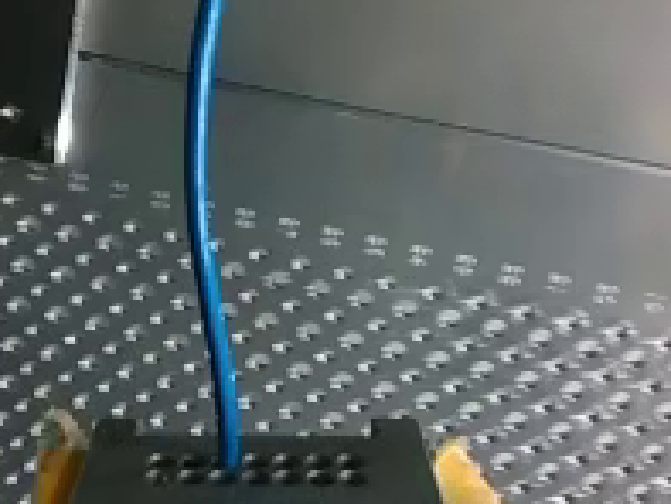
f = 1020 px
Looking at this photo, what's the depth of the point at [396, 151]?
a) 12 cm b) 86 cm c) 23 cm d) 45 cm
d) 45 cm
distance the point at [383, 359] and the point at [536, 263]
a) 8 cm b) 4 cm
a) 8 cm
Tell me if the point at [536, 263] is nearer to the camera than 70 cm.
a) Yes b) No
a) Yes
Give me the range from the camera to the point at [86, 243].
a) 67 cm b) 47 cm
b) 47 cm
What depth would a depth sensor at the camera report for the point at [383, 359]?
a) 47 cm b) 11 cm c) 23 cm d) 6 cm
a) 47 cm
